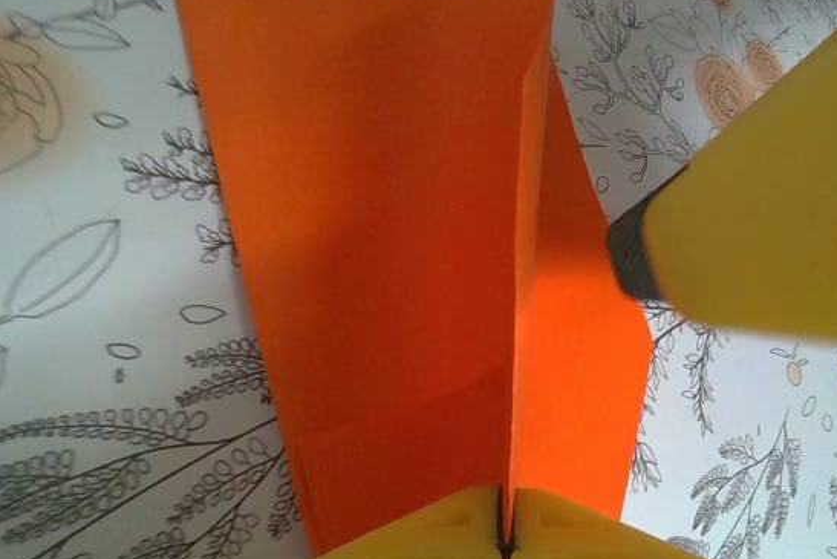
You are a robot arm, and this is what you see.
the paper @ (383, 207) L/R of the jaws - Left
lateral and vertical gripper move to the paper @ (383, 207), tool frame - Left 2.5 cm; up 3.4 cm
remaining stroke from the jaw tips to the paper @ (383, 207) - 5.2 cm
